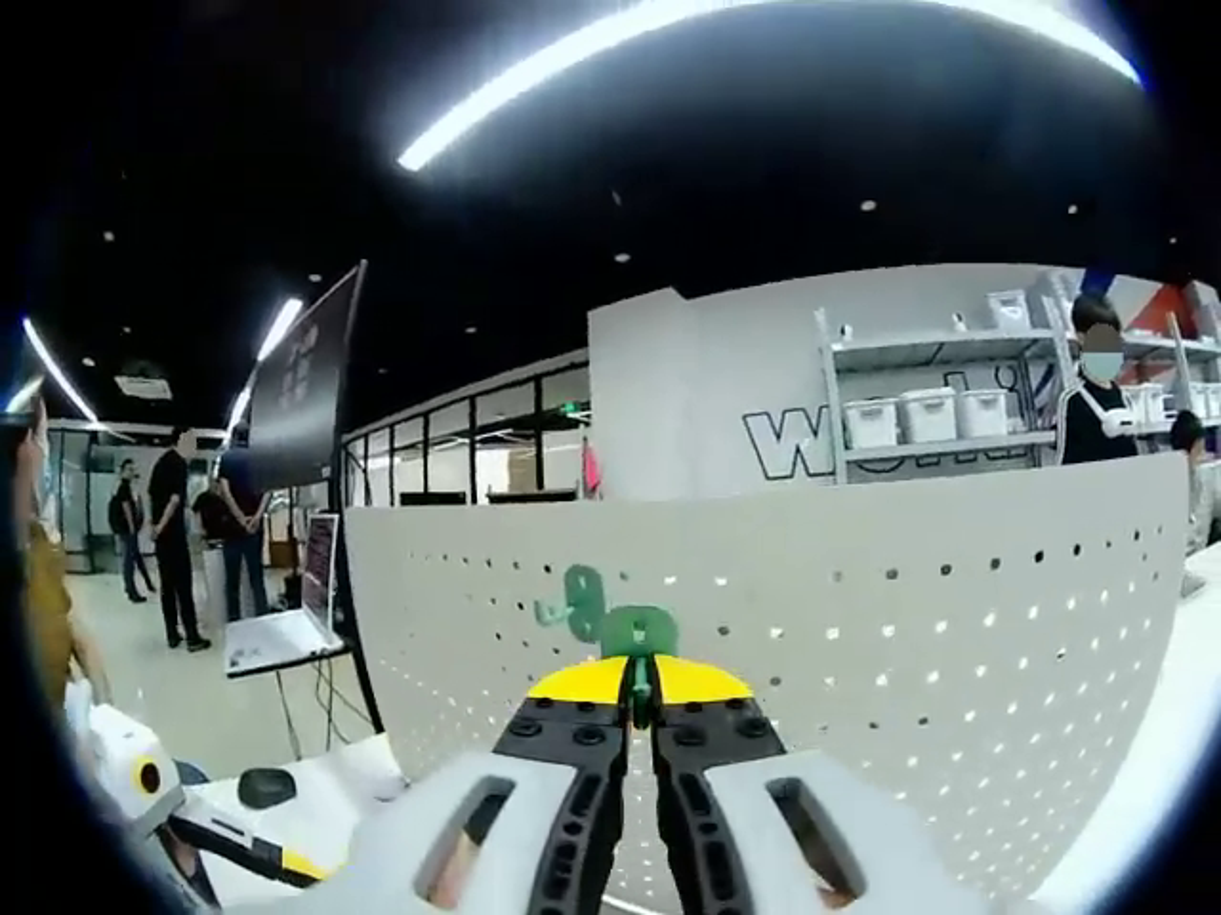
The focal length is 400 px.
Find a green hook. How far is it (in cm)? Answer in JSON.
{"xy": [611, 620], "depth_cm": 12.4}
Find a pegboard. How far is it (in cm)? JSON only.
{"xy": [916, 610], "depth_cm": 13.6}
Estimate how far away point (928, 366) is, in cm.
196.6
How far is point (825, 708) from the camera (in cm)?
15.1
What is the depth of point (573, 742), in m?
0.06
